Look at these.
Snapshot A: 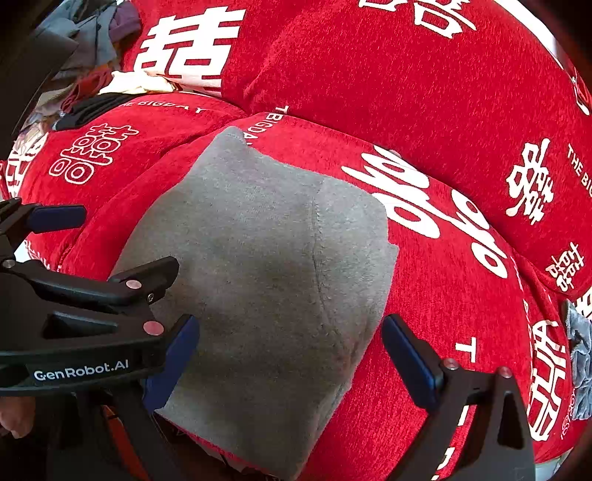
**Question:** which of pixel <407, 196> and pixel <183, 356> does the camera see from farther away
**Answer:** pixel <407, 196>

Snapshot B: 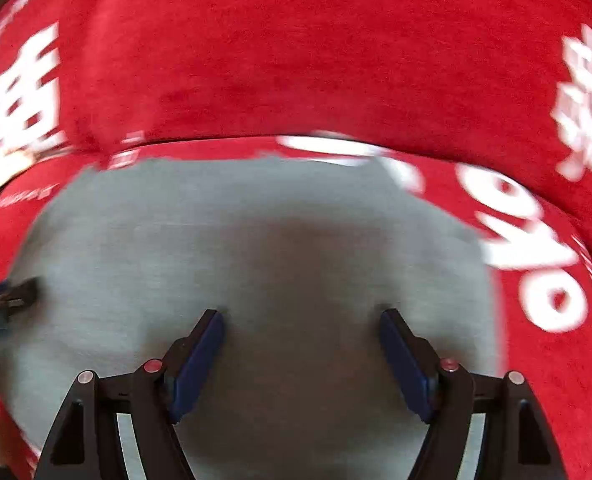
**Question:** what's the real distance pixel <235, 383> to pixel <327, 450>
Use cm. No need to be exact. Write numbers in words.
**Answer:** six centimetres

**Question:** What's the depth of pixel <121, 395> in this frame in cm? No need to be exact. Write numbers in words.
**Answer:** six centimetres

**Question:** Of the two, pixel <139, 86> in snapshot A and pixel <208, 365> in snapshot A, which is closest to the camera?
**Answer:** pixel <208, 365> in snapshot A

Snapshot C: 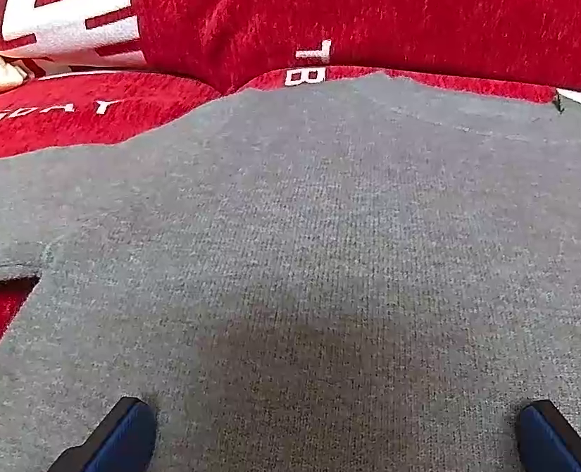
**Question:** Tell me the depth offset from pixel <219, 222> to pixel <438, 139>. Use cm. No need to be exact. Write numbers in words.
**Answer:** five centimetres

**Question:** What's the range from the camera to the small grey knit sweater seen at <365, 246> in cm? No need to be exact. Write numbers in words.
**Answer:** fifteen centimetres

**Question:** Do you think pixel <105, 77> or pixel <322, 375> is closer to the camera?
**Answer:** pixel <322, 375>

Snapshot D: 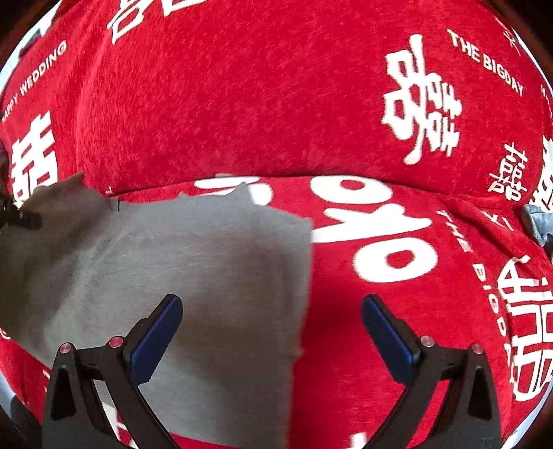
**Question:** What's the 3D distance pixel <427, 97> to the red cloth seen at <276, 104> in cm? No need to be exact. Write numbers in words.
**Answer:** twenty-two centimetres

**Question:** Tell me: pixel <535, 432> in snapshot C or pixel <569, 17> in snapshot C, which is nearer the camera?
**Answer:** pixel <535, 432> in snapshot C

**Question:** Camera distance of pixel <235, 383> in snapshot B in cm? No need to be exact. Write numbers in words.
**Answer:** eleven centimetres

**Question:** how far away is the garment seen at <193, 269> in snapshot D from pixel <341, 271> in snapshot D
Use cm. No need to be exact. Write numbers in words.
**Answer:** fifteen centimetres

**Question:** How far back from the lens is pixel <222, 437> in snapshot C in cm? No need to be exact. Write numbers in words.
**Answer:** ten centimetres

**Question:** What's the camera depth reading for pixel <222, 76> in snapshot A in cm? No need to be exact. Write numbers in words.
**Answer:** thirty-nine centimetres

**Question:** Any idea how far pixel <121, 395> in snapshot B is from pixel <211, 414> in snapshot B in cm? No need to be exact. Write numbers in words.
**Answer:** six centimetres

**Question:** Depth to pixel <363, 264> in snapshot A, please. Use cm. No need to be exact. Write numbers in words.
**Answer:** sixteen centimetres

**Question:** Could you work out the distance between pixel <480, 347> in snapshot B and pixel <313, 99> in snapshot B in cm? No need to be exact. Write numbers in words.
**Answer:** twenty-four centimetres

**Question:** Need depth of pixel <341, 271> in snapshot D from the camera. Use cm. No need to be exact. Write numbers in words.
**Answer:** twenty centimetres

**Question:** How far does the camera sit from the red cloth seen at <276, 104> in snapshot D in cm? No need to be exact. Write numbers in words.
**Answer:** twenty-two centimetres

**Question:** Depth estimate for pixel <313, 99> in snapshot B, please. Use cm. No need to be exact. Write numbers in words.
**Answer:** twenty-one centimetres

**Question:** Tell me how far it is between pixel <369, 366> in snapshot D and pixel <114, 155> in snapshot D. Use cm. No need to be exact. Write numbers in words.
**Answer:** forty-four centimetres

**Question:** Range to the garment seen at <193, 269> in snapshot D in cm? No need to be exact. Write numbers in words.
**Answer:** twenty centimetres

